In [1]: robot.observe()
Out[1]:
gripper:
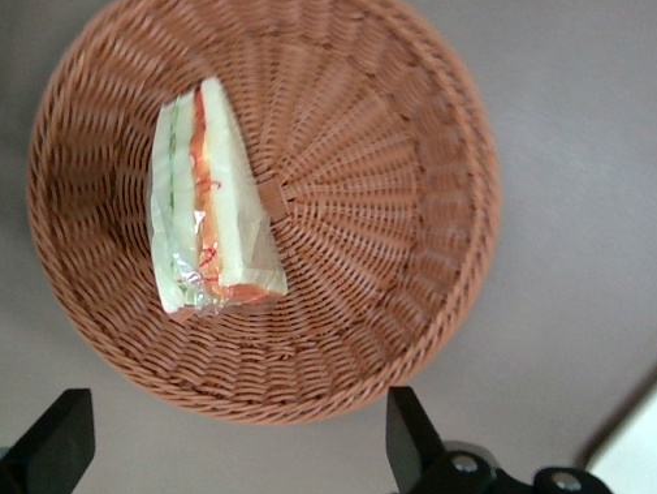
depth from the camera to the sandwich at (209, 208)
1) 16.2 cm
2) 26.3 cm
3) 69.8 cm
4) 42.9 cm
2)
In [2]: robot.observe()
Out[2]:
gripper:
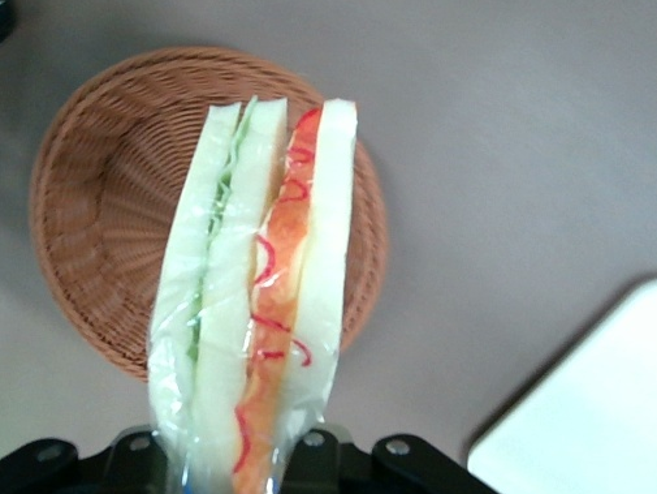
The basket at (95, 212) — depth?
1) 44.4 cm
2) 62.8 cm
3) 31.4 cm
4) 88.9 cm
1)
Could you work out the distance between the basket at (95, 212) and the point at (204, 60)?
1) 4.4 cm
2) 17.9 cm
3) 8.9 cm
2)
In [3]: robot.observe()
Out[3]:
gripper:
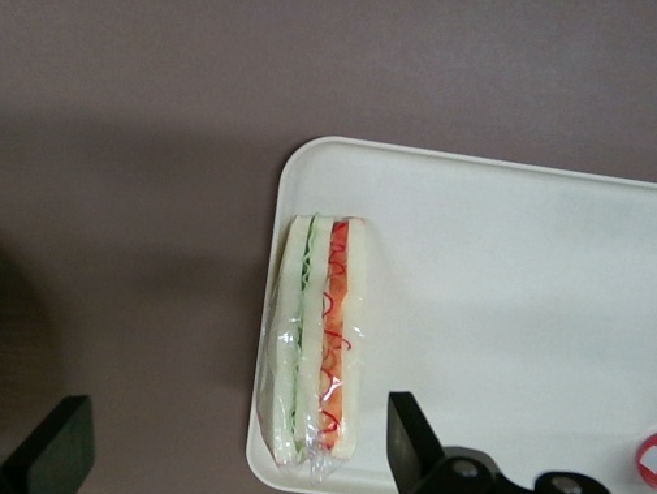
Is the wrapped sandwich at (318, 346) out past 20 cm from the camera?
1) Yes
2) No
1)
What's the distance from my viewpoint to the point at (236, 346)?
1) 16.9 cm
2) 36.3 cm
2)
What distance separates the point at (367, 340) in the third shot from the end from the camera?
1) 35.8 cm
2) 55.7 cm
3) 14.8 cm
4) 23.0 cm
1)
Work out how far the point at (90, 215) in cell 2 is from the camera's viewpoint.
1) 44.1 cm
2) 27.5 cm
1)
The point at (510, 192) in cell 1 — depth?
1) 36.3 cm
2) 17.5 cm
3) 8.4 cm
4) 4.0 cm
1)
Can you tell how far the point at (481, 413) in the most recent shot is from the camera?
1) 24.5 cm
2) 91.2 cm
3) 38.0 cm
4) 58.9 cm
3)
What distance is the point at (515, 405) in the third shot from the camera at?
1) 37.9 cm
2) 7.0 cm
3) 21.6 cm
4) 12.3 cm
1)
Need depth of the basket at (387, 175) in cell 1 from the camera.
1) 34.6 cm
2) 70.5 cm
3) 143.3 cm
1)
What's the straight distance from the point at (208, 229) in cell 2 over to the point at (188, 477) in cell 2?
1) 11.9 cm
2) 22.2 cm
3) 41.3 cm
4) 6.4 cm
4)
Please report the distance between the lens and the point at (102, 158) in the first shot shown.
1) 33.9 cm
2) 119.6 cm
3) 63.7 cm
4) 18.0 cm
1)
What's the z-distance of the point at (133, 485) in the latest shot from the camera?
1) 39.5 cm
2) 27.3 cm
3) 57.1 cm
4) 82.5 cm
1)
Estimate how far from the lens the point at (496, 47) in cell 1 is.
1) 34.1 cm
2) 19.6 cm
1)
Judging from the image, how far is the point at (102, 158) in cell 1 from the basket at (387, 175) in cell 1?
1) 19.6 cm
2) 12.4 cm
1)
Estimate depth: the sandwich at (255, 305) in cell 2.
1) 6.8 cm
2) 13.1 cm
2)
